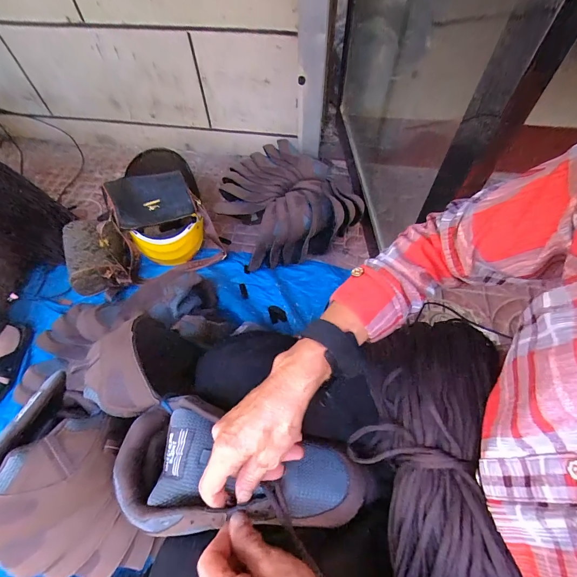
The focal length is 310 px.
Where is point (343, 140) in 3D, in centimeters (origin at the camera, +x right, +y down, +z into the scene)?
(22.7, -61.4, 127.2)

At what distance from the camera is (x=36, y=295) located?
0.88 m

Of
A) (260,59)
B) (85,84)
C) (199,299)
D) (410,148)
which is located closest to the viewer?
(199,299)

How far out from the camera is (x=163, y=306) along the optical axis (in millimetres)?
739

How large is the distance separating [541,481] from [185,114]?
132.1cm

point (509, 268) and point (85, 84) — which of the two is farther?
point (85, 84)

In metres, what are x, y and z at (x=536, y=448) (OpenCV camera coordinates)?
(0.155, 0.100, 0.192)

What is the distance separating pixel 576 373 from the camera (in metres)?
0.17

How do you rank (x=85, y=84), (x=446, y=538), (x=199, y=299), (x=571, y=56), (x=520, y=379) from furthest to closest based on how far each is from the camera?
1. (x=85, y=84)
2. (x=199, y=299)
3. (x=571, y=56)
4. (x=446, y=538)
5. (x=520, y=379)

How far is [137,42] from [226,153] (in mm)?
433

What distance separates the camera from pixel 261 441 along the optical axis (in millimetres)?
246

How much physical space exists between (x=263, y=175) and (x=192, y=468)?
0.87 metres

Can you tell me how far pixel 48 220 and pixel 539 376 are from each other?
3.936ft

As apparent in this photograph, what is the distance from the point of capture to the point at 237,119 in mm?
1132

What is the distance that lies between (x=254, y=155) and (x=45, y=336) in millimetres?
759

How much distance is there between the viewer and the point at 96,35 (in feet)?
3.00

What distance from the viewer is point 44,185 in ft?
4.01

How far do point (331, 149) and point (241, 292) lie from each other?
713 millimetres

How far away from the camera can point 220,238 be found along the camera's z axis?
1020mm

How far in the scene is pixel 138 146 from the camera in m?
1.25

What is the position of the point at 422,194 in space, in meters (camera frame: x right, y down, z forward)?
(0.470, -0.330, 1.075)

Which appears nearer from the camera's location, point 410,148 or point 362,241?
point 362,241

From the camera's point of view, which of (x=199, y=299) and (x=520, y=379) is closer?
(x=520, y=379)
